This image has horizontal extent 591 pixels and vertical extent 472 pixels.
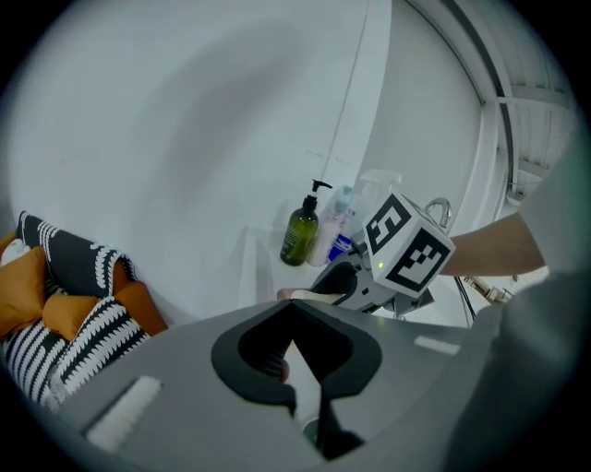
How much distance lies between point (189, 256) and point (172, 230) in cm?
8.9

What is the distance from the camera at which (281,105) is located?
233 mm

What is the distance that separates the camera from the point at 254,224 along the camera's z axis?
33.6 cm

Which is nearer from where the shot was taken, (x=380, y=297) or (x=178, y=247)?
(x=380, y=297)

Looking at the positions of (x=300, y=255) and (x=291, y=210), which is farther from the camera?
(x=291, y=210)

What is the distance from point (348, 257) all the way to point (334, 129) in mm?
289

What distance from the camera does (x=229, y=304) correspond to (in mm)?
439

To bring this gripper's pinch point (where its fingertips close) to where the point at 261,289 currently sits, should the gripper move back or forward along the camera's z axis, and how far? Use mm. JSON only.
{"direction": "forward", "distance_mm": 93}

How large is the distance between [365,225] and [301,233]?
13.4cm

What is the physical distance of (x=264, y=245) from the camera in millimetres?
318

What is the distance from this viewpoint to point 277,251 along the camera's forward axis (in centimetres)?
32.1

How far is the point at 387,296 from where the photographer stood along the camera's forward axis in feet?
0.374

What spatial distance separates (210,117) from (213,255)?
338 mm

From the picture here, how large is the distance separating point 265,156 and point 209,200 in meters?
0.164

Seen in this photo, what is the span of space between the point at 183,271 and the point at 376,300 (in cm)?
48.3

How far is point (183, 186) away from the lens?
263 mm

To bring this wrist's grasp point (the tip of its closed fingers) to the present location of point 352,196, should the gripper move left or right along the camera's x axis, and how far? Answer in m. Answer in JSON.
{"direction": "right", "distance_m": 0.116}

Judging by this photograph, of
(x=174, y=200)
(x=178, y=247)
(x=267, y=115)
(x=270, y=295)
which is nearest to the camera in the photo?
(x=270, y=295)

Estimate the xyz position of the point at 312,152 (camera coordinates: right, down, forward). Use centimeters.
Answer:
(4.3, -18.6, 28.9)

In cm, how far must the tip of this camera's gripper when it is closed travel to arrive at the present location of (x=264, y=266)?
16.6

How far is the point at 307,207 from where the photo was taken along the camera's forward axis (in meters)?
0.265

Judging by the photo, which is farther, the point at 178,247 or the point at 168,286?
the point at 168,286

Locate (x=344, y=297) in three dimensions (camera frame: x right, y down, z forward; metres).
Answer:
(0.063, 0.078, 0.156)

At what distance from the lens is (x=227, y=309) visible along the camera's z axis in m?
0.448

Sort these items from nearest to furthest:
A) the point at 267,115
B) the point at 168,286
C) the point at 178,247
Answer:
1. the point at 267,115
2. the point at 178,247
3. the point at 168,286

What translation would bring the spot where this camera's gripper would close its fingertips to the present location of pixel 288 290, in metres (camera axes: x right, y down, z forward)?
(-0.016, 0.039, 0.104)

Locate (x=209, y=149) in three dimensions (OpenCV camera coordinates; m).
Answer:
(-0.181, -0.181, 0.245)
